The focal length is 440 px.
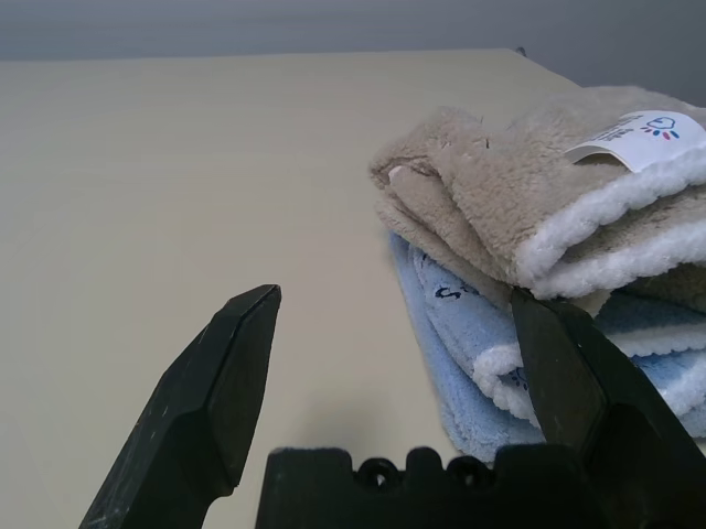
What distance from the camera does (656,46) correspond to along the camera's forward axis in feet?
2.998

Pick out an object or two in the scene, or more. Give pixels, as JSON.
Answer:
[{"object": "beige towel", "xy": [519, 197]}]

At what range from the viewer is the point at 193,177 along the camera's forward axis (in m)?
0.377

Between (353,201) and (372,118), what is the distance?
0.229 meters

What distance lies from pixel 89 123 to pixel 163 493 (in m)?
0.594

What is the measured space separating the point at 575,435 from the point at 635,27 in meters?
1.104

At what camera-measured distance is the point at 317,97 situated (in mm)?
608

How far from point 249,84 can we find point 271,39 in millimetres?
210

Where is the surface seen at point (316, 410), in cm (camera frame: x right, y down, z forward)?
(-1.2, 5.7, 16.9)

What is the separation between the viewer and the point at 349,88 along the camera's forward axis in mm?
648

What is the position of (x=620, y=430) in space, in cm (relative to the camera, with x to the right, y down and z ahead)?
(4.8, 2.9, 7.6)

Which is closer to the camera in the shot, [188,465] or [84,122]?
[188,465]

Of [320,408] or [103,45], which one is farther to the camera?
[103,45]

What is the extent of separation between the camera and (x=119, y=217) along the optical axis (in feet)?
1.037

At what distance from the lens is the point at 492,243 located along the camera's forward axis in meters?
0.123

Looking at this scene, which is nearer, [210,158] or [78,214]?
[78,214]

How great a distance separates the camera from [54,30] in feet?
2.646

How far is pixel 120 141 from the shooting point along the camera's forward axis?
0.474 meters
